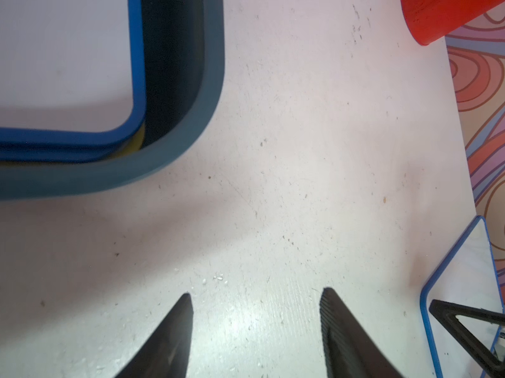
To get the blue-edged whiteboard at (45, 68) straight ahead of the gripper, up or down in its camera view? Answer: Up
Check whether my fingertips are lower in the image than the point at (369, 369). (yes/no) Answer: No
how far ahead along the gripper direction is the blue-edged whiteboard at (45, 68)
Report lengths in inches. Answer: 1.3 in
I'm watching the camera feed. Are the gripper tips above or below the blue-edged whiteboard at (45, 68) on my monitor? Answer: Below
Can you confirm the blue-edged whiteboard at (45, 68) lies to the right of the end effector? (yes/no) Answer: No
